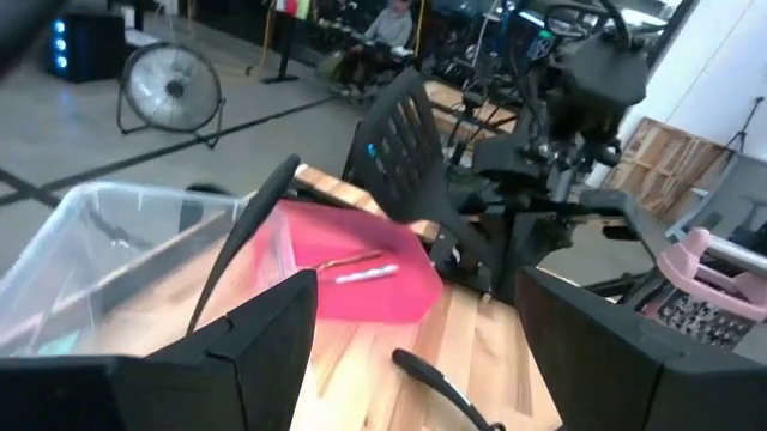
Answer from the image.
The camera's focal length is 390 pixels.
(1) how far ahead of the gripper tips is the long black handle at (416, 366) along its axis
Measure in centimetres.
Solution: About 28.0 cm, forward only.
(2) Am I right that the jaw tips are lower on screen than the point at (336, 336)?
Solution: No.
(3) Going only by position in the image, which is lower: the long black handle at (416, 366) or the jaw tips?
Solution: The long black handle at (416, 366) is lower in the image.
